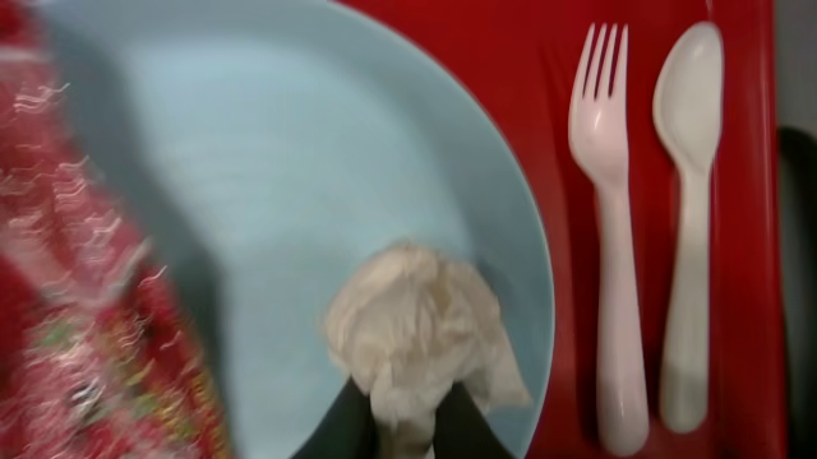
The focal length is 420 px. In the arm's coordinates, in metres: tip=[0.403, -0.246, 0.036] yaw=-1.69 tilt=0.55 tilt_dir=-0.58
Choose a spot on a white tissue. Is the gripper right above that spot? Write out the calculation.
White tissue: pixel (415, 332)
Where the gripper would land: (406, 376)
Error right in the image ≈ 0.001 m
Error up in the image ≈ 0.011 m
Image right, in the arm's axes = (cos(yaw), sin(yaw)) = (cos(-1.69), sin(-1.69)) = (-0.119, -0.993)
Image up, in the arm's axes = (-sin(yaw), cos(yaw)) = (0.993, -0.119)
Move = error right × image right + error up × image up = 0.001 × (-0.119, -0.993) + 0.011 × (0.993, -0.119) = (0.011, -0.002) m
Target = tip + move = (0.403, -0.246) + (0.011, -0.002) = (0.414, -0.248) m
Length of the move = √(0.011² + (-0.002)²) = 0.011 m
Lined up (within 0.02 m)? 0.011 < 0.02, so yes
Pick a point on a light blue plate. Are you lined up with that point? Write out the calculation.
Light blue plate: pixel (294, 145)
Where the gripper would land: (406, 376)
Error right in the image ≈ -0.025 m
Error up in the image ≈ 0.059 m
Image right, in the arm's axes = (cos(yaw), sin(yaw)) = (cos(-1.69), sin(-1.69)) = (-0.119, -0.993)
Image up, in the arm's axes = (-sin(yaw), cos(yaw)) = (0.993, -0.119)
Move = error right × image right + error up × image up = -0.025 × (-0.119, -0.993) + 0.059 × (0.993, -0.119) = (0.062, 0.018) m
Target = tip + move = (0.403, -0.246) + (0.062, 0.018) = (0.465, -0.228) m
Length of the move = √(0.062² + 0.018²) = 0.065 m
Lined up (within 0.02 m)? 0.065 ≥ 0.02, so no
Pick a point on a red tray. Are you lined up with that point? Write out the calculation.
Red tray: pixel (506, 42)
Where the gripper would land: (406, 376)
Error right in the image ≈ 0.044 m
Error up in the image ≈ 0.100 m
Image right, in the arm's axes = (cos(yaw), sin(yaw)) = (cos(-1.69), sin(-1.69)) = (-0.119, -0.993)
Image up, in the arm's axes = (-sin(yaw), cos(yaw)) = (0.993, -0.119)
Move = error right × image right + error up × image up = 0.044 × (-0.119, -0.993) + 0.100 × (0.993, -0.119) = (0.094, -0.056) m
Target = tip + move = (0.403, -0.246) + (0.094, -0.056) = (0.497, -0.302) m
Length of the move = √(0.094² + (-0.056)²) = 0.109 m
Lined up (within 0.02 m)? 0.109 ≥ 0.02, so no
